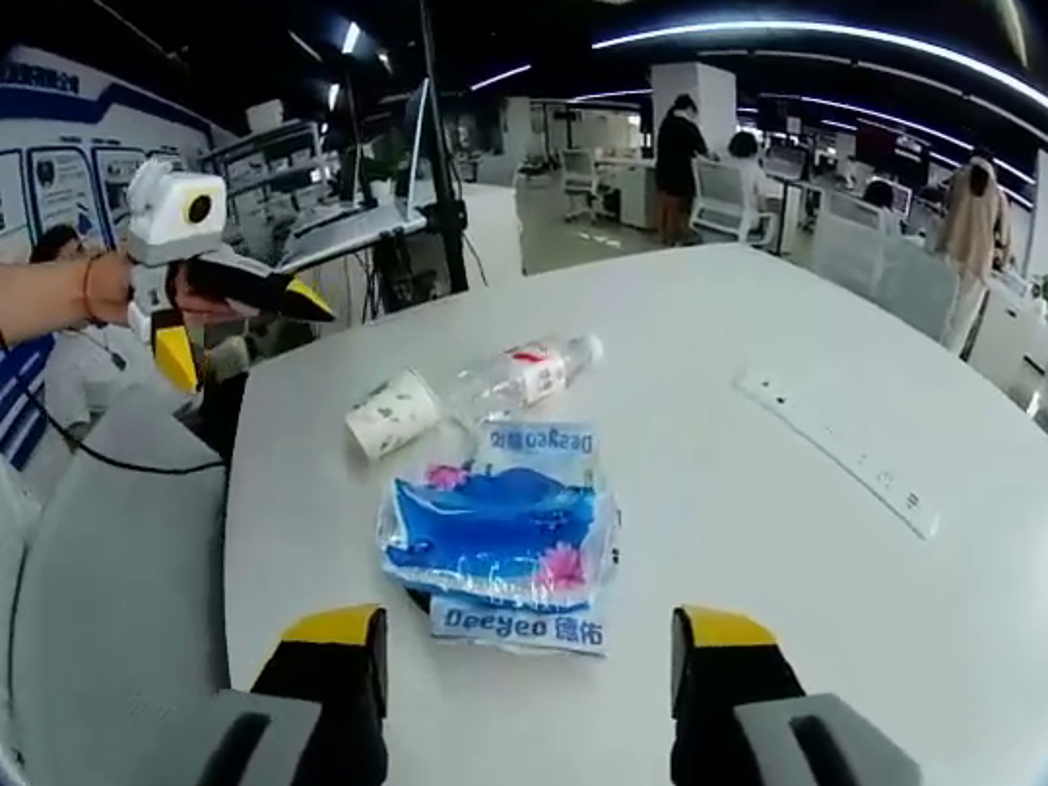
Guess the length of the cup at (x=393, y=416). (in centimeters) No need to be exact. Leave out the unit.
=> 9
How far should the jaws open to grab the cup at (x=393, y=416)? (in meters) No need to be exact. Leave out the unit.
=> 0.06
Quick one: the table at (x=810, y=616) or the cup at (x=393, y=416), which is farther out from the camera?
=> cup
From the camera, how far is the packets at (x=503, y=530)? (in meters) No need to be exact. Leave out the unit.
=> 0.25
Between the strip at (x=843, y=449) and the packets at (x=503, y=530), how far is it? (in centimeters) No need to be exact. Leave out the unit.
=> 37
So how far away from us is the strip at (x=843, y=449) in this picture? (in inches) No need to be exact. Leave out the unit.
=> 13
